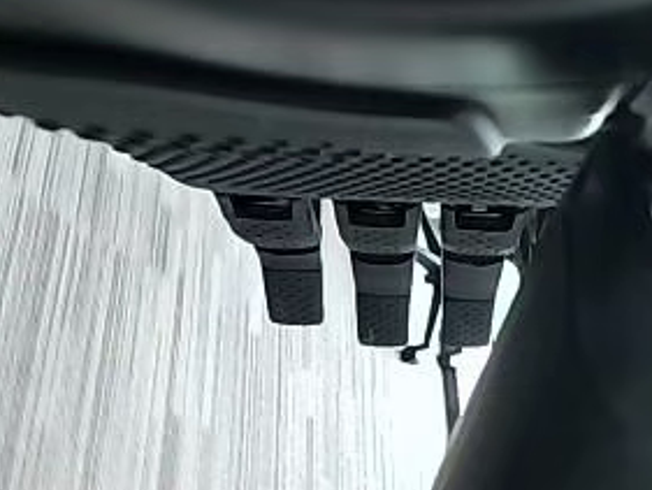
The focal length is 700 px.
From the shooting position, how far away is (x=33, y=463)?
81.9 cm

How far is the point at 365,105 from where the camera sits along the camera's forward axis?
7.1 cm

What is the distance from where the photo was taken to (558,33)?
0.060m

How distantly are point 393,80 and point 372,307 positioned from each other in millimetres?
135

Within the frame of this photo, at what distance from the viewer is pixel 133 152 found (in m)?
0.092

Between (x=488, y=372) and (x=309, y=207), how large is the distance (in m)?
0.098

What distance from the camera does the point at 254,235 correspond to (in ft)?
0.573

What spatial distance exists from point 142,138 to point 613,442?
0.062 m

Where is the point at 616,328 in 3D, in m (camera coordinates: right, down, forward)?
(0.027, 0.008, 0.061)

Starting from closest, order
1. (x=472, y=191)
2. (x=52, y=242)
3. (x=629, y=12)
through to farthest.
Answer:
(x=629, y=12)
(x=472, y=191)
(x=52, y=242)

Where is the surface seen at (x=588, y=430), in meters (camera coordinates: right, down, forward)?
(0.024, 0.017, 0.061)

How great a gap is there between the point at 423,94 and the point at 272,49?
1.4 centimetres

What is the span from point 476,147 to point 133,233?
103.2 centimetres

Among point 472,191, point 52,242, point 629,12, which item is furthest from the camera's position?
point 52,242

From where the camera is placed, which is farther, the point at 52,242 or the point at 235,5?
the point at 52,242

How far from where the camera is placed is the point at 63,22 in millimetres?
68

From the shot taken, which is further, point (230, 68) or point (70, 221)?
point (70, 221)

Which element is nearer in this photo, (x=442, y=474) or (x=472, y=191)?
(x=442, y=474)

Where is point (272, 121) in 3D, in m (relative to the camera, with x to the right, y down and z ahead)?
(-0.005, -0.012, 0.077)

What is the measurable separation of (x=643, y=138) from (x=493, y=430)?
34 mm

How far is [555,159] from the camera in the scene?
3.85 inches

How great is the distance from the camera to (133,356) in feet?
3.252

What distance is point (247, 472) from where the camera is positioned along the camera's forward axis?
3.652ft
